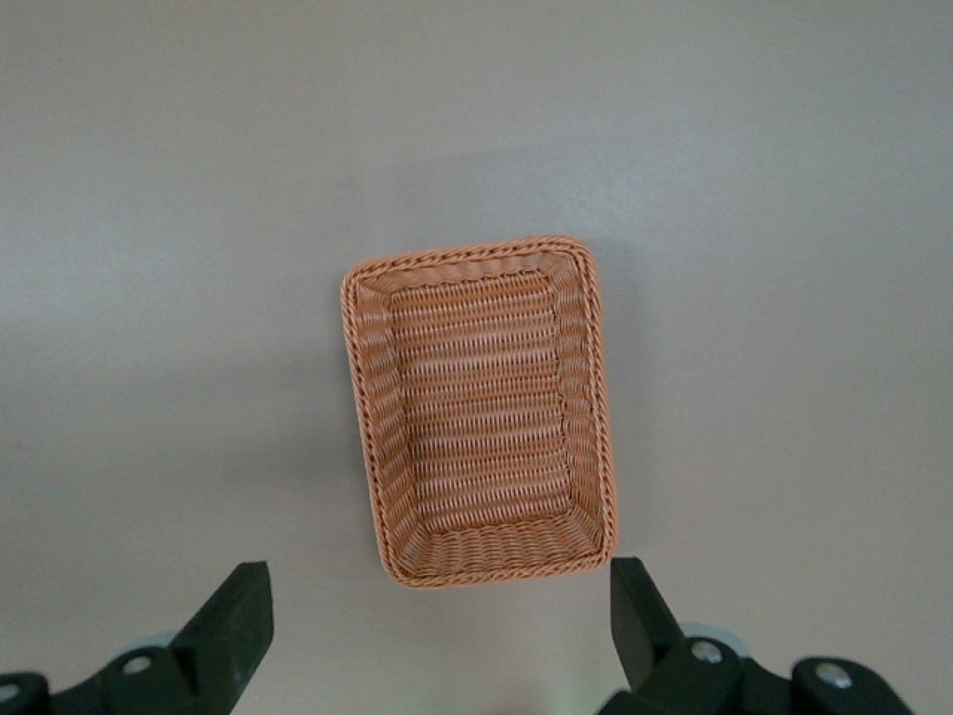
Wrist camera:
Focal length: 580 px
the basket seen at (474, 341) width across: 242 mm
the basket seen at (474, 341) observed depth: 604 mm
